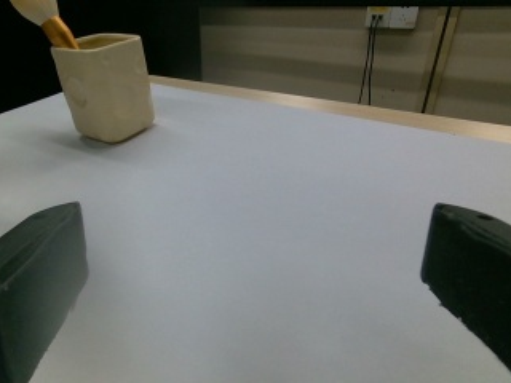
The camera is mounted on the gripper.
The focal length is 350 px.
The breadth of the cup is about 10 centimetres.
The longest side of the cup is approximately 14 centimetres.
The camera sees the cup at a depth of 36 centimetres.
The distance of the gold ferrule at (56, 29) from the cup at (102, 75) is about 7 centimetres.
